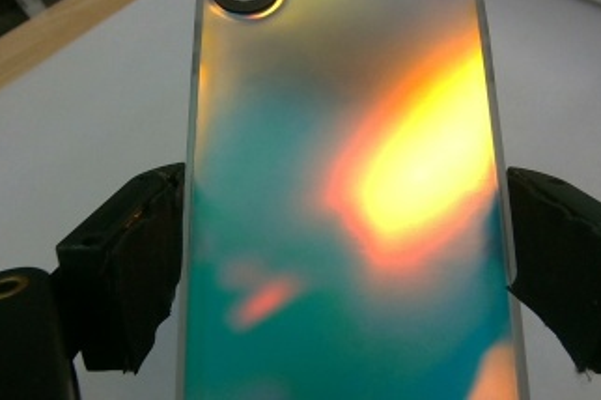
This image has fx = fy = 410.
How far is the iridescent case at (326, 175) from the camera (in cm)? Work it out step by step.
True size ≈ 6.5 cm
Edge pixels: (185, 175), (503, 175)
Size in pixels = 503 − 185 = 318 px
Distance = focal length × true size / size in pixels = 410 × 6.5 / 318 = 8.4 cm
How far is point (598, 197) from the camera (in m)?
0.199
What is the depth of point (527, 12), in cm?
26.7
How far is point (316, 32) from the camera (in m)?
0.087
